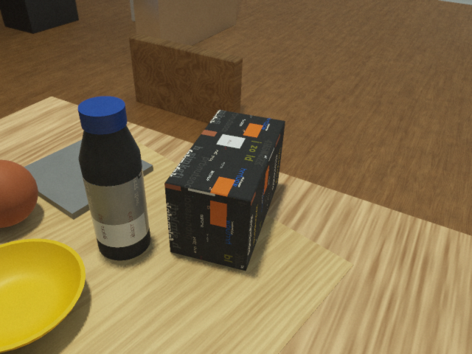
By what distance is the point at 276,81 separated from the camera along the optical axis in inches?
86.68

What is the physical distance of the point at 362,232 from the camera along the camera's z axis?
1.192 feet

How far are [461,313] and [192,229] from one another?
8.10 inches

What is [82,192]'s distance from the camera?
0.384m

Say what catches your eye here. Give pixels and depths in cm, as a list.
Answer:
- bottle (113, 179): 28.1 cm

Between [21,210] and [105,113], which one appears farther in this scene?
[21,210]

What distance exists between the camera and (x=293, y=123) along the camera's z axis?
71.87 inches

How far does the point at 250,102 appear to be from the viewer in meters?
1.986

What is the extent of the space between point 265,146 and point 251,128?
0.031m

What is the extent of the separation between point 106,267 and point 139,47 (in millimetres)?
1606

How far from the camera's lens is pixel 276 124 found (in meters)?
0.369

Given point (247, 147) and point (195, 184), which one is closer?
point (195, 184)

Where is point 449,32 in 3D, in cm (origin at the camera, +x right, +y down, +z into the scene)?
(159.8, -108.5, 307.8)

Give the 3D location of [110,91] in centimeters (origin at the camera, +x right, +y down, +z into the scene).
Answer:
(-61.5, -41.9, 202.4)

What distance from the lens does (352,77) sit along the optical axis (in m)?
2.282

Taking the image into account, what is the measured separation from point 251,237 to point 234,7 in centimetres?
291.1

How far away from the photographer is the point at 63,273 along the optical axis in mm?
302

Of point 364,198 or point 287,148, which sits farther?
point 287,148
